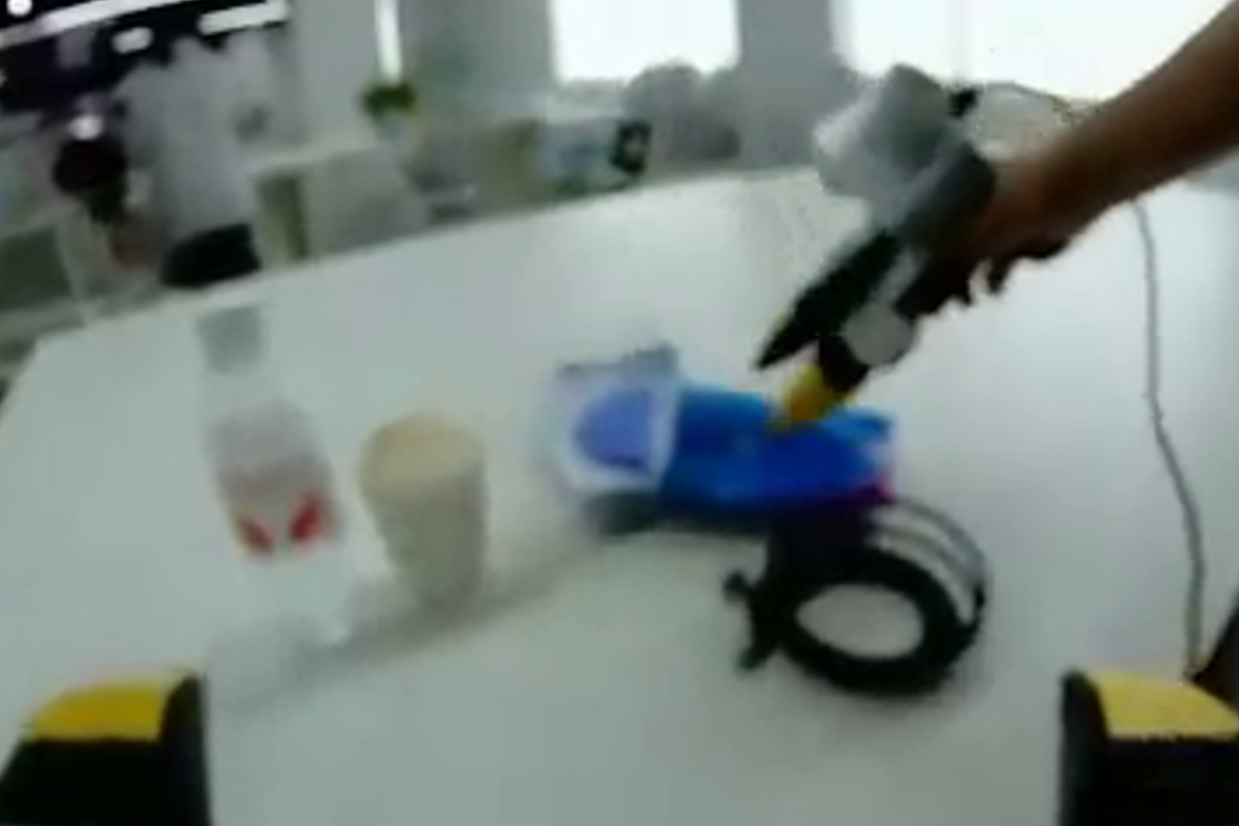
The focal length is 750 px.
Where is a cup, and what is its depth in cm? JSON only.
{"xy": [421, 463], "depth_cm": 35.2}
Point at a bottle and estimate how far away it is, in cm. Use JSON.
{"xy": [264, 460], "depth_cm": 29.5}
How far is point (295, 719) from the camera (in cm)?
29.2
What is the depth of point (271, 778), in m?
0.259
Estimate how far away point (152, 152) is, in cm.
223.5
